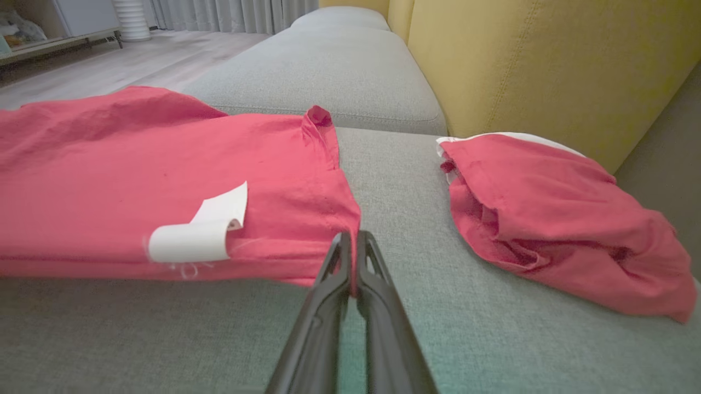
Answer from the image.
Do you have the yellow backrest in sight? yes
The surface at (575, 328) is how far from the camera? around 15.1 centimeters
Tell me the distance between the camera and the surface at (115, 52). around 214.5 centimeters
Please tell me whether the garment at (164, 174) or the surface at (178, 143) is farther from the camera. the surface at (178, 143)
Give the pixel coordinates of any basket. can't see any basket
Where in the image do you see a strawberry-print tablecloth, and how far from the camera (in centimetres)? not in view
